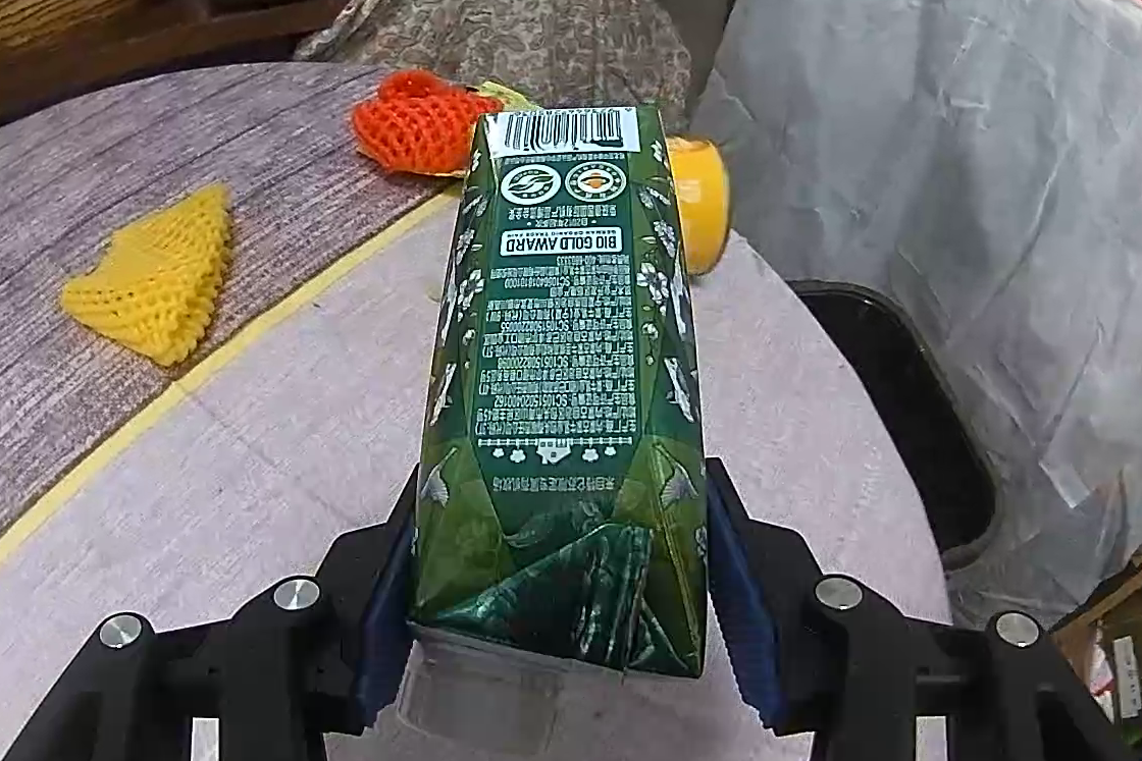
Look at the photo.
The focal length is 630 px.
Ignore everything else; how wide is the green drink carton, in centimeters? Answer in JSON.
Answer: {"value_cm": 4.5}
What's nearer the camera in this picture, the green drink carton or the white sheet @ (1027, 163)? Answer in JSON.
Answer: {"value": "green drink carton"}
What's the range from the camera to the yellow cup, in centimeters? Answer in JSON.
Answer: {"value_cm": 26.1}
